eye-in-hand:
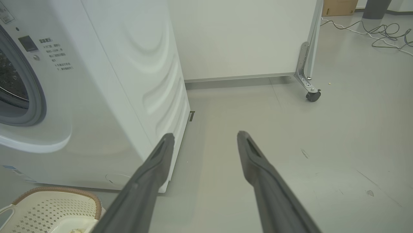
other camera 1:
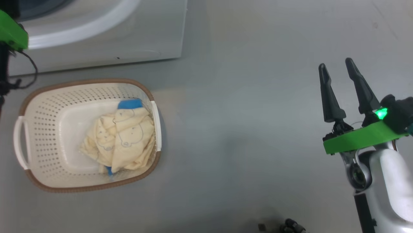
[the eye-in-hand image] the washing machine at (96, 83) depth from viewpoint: 25.1 centimetres
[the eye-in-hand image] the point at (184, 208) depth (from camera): 47.8 centimetres
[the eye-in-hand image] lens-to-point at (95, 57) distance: 24.6 centimetres
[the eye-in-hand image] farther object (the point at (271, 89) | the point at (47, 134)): The point at (271, 89)
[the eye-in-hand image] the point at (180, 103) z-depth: 67.1 centimetres
